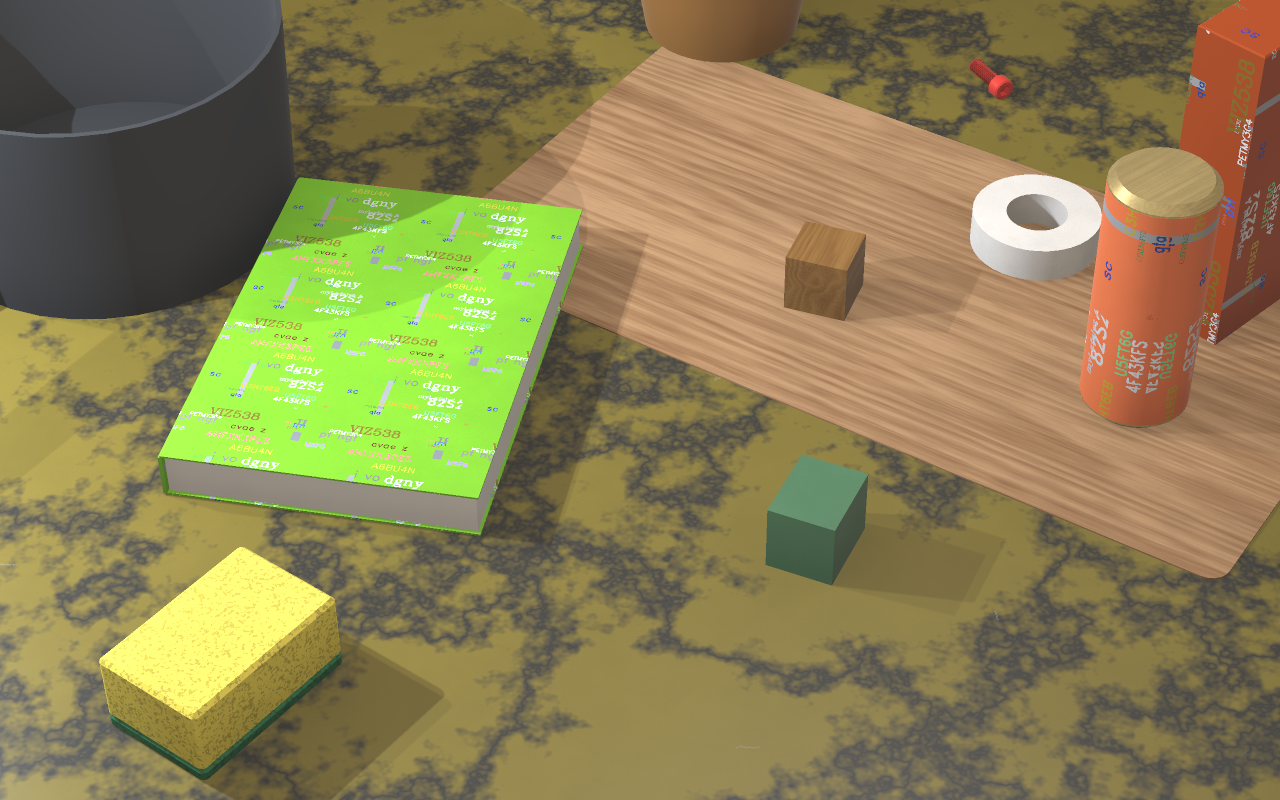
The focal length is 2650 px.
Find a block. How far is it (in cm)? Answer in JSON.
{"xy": [816, 519], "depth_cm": 118.9}
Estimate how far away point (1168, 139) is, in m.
1.470
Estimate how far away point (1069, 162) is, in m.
1.454
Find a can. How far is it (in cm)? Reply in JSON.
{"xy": [1150, 285], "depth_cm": 122.4}
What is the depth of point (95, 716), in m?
1.148
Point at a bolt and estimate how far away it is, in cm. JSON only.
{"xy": [992, 79], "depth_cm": 149.6}
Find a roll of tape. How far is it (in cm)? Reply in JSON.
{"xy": [1035, 246], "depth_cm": 136.4}
